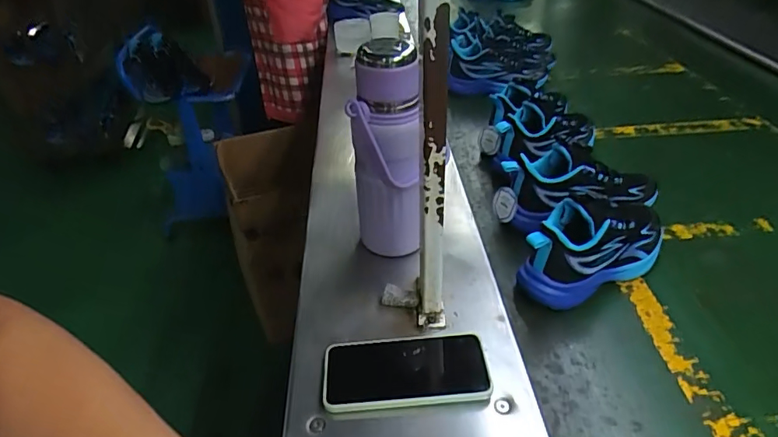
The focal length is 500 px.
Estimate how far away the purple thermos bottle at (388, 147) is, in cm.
58.9
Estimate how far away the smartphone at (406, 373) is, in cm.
50.8
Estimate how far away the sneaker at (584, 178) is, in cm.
71.2
